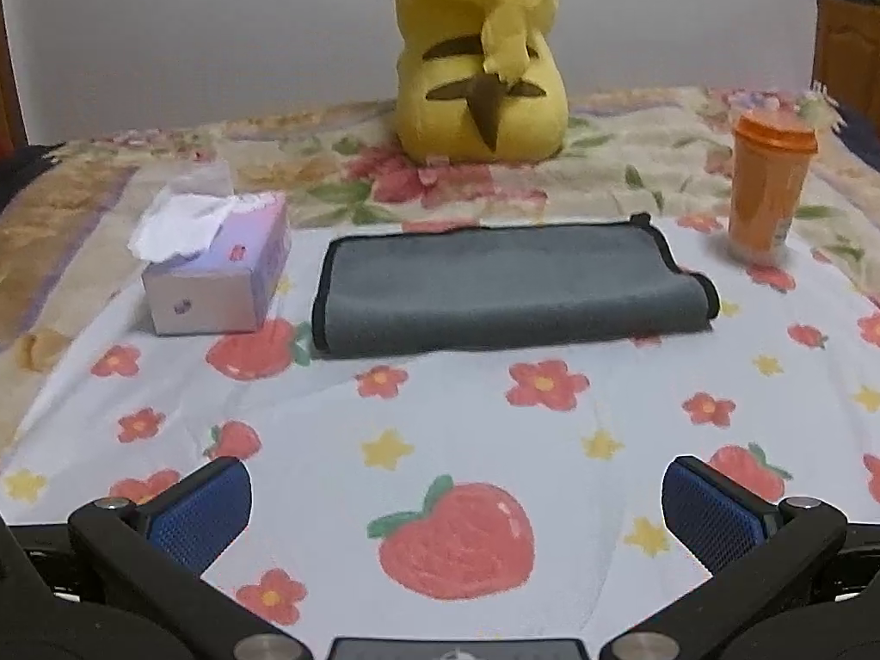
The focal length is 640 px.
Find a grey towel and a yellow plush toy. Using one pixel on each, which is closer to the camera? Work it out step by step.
Grey towel: at (507, 287), depth ≈ 49.9 cm
Yellow plush toy: at (477, 21), depth ≈ 75.8 cm
Comparison: 49.9 < 75.8
Closer: grey towel
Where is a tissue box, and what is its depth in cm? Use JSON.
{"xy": [219, 270], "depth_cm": 45.2}
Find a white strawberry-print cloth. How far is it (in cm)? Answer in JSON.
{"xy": [473, 451], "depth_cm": 36.7}
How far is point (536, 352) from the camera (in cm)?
45.2
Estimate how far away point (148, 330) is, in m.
0.477
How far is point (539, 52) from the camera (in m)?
0.832
